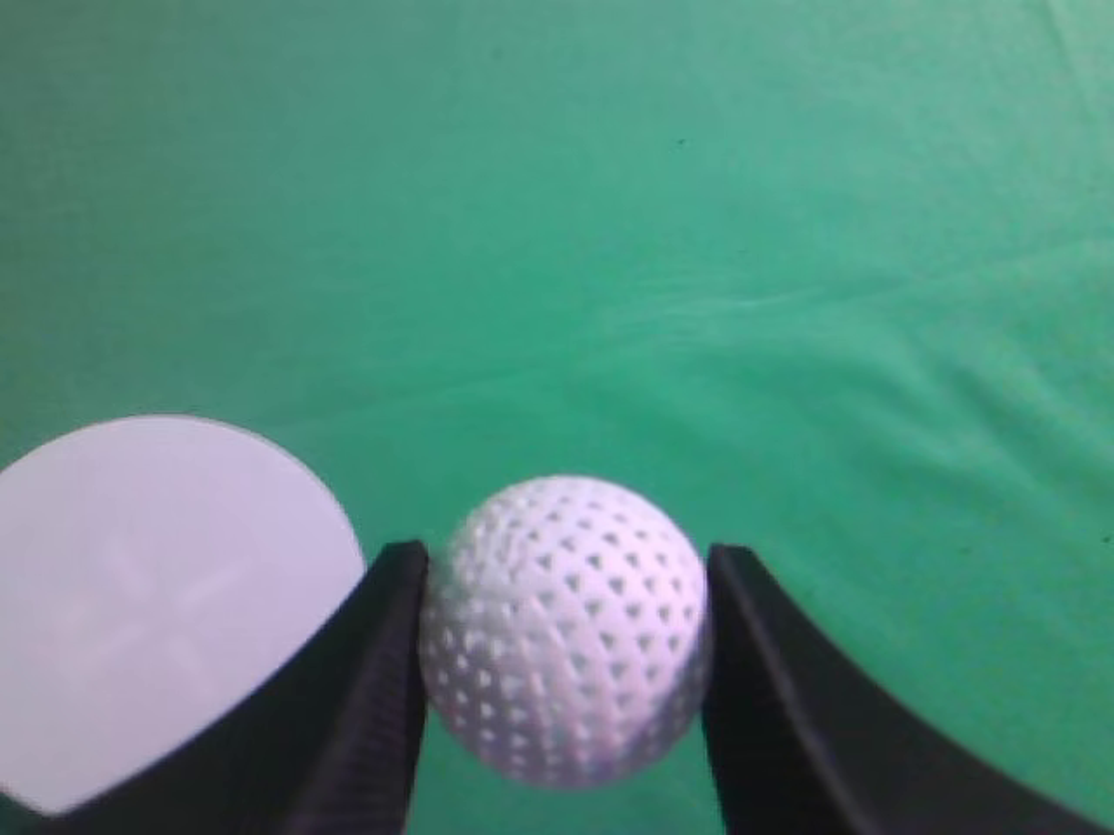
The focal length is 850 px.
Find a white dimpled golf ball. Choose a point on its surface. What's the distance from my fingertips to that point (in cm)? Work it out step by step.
Where the fingertips would meet: pixel (573, 614), depth ≈ 12.0 cm
White dimpled golf ball: pixel (566, 642), depth ≈ 9.5 cm
Ahead = object depth - fingertip depth = 9.5 - 12.0 = -2.5 cm
Right of the fingertips ≈ -0.1 cm
Down from the fingertips ≈ -0.4 cm
Distance = √(ahead² + right² + down²) = √((-2.5)² + (-0.1)² + (-0.4)²) = 2.5 cm
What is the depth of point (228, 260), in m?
0.271
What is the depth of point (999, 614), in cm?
29.2
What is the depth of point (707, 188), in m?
0.296
